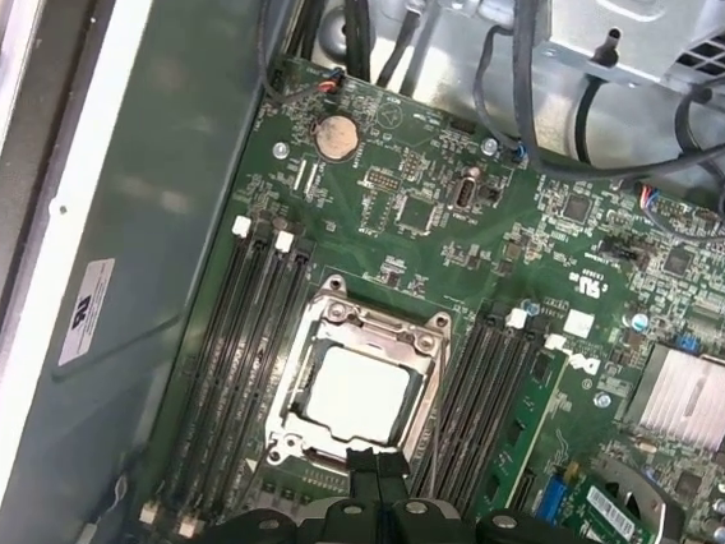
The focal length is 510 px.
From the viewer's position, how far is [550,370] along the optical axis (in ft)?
0.771

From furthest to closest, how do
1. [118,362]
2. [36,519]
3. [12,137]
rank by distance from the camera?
[118,362] → [36,519] → [12,137]

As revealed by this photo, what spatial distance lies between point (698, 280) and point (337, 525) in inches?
9.57

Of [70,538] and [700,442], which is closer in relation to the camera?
[70,538]

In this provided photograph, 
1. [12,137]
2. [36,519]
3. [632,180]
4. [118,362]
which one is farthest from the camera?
[632,180]

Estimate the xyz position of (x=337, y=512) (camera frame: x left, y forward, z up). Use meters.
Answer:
(0.005, 0.108, -0.052)

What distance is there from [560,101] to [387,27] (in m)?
0.097

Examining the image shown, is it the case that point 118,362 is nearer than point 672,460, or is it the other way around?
point 118,362

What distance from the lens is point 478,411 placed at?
25.9cm

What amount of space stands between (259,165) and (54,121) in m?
0.153

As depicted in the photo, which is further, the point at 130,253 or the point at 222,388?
the point at 222,388

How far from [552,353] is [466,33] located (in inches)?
6.52

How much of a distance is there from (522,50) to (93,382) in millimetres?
186

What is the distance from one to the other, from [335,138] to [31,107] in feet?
0.518

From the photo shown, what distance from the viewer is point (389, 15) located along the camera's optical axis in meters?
0.260

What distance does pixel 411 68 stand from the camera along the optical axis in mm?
261

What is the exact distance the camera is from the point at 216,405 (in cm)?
25.6

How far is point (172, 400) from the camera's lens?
255 millimetres

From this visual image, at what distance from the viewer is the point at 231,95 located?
0.667 ft

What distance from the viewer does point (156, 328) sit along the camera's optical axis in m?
0.211

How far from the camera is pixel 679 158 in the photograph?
241mm

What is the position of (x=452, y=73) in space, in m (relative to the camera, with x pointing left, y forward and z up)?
(-0.046, 0.262, 0.102)

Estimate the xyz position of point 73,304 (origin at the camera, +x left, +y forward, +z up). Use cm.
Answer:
(7.7, 13.1, -0.9)
